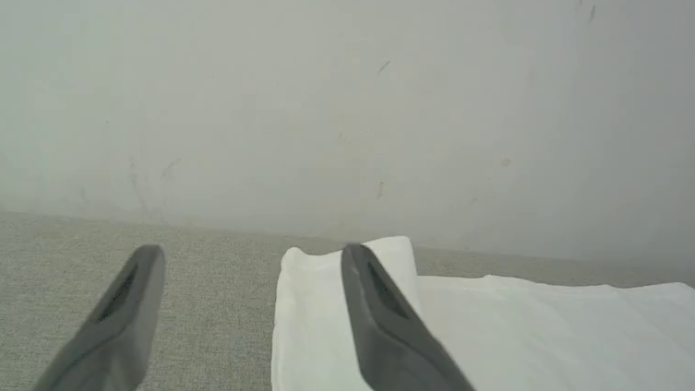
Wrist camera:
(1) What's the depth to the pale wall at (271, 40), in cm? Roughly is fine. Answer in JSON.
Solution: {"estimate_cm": 41}
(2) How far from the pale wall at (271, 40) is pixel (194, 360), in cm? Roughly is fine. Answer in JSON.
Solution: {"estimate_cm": 30}
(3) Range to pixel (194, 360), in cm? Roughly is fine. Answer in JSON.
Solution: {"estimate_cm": 22}
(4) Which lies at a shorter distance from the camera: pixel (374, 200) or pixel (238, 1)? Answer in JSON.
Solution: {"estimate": "pixel (238, 1)"}
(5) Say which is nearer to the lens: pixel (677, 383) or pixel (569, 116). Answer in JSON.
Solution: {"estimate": "pixel (677, 383)"}
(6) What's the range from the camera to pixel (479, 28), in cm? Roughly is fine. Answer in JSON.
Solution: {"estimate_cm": 44}
